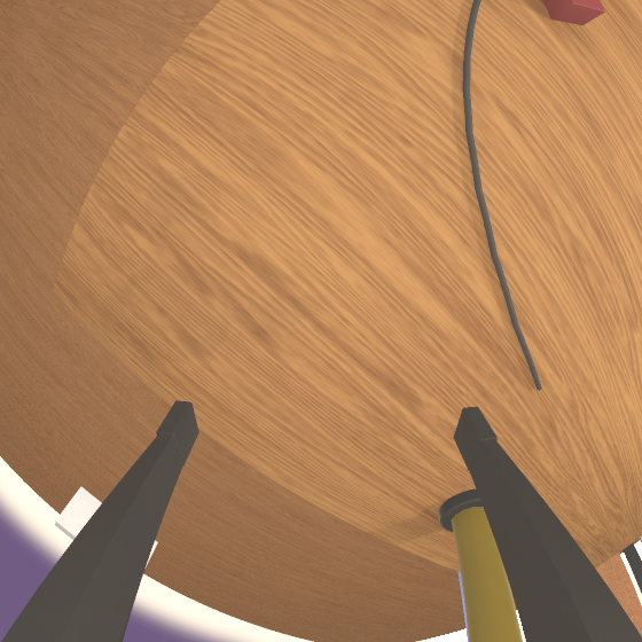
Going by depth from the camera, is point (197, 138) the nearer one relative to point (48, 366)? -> yep
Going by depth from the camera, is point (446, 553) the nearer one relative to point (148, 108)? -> nope
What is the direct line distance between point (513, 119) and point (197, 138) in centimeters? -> 27.4 cm
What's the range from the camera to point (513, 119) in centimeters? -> 20.1 cm
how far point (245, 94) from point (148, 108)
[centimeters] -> 10.0 cm
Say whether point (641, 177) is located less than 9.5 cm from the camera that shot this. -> nope
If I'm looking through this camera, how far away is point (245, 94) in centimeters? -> 21.9 cm
